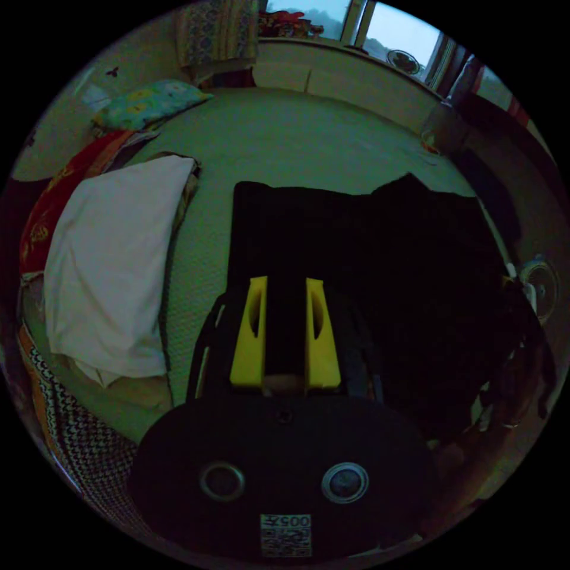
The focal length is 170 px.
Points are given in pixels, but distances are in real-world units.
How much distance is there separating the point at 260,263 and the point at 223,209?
15.3cm

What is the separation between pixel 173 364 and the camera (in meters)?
0.228

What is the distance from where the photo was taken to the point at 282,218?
30.1 centimetres

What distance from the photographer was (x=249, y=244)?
28.4 centimetres

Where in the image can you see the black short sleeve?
(355,237)

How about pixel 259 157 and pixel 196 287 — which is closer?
pixel 196 287

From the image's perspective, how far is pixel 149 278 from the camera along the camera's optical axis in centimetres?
20.9

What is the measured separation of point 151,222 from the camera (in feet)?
0.724

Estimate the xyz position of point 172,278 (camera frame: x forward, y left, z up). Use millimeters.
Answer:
(258, 207, 21)

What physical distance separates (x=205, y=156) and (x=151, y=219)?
0.290m

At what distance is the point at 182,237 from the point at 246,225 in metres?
0.129

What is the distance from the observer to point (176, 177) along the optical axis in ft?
0.821

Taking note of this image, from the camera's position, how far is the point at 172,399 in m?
0.215

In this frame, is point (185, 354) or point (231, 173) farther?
point (231, 173)

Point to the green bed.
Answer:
(285, 136)

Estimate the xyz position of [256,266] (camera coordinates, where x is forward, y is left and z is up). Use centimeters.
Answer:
(27.4, 5.1, 4.0)

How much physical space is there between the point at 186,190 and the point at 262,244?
210mm

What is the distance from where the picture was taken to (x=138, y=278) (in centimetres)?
19.9

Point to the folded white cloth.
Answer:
(107,268)
